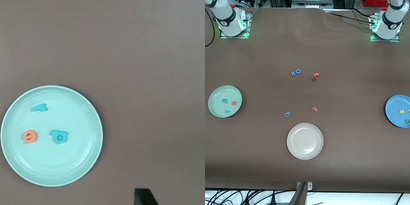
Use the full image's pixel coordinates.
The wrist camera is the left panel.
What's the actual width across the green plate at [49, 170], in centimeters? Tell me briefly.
About 20.1 centimeters across.
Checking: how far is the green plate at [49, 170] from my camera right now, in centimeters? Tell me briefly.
Maybe 62.1 centimeters.
